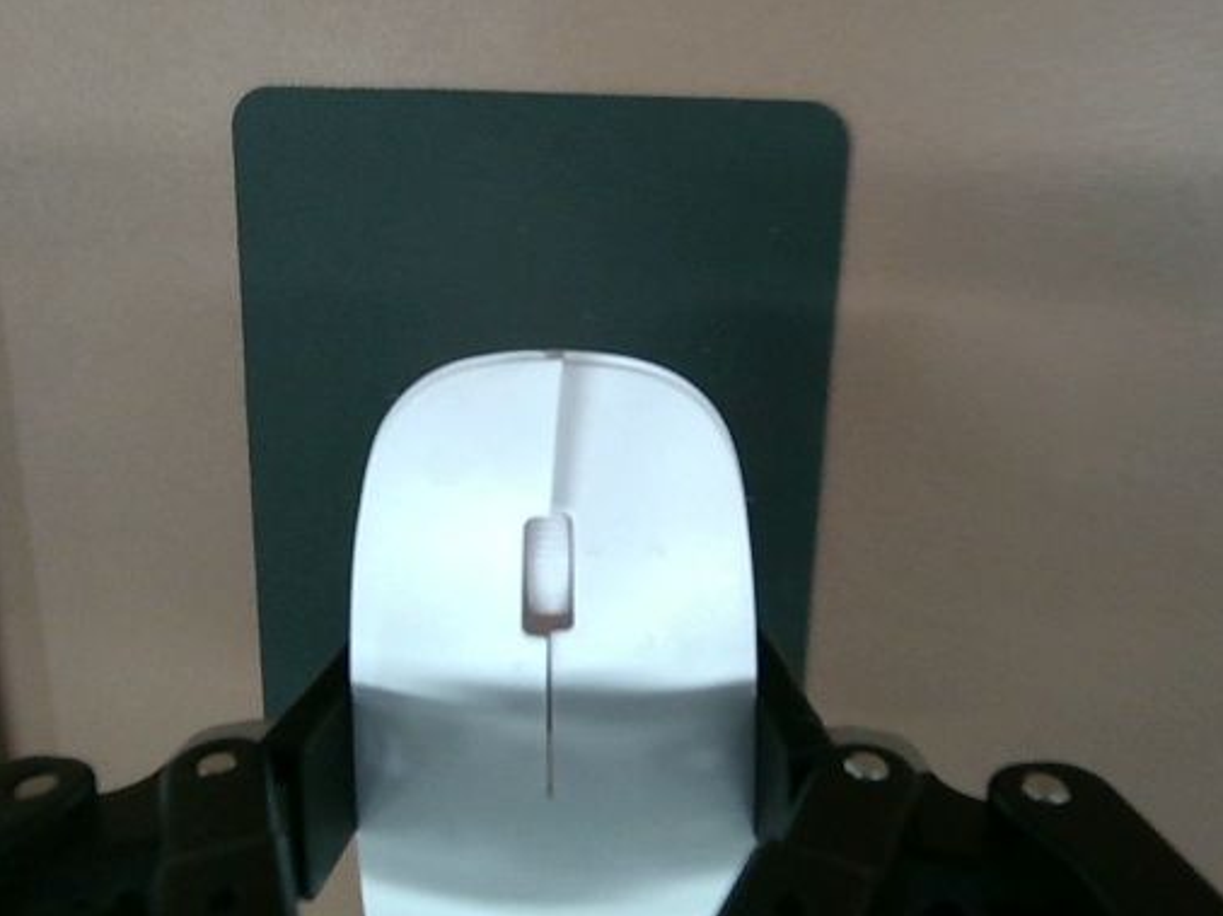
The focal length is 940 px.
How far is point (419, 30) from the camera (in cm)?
24.2
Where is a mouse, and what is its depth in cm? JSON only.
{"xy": [557, 653], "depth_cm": 12.4}
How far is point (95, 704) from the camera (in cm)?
29.2
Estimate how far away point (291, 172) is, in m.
0.251
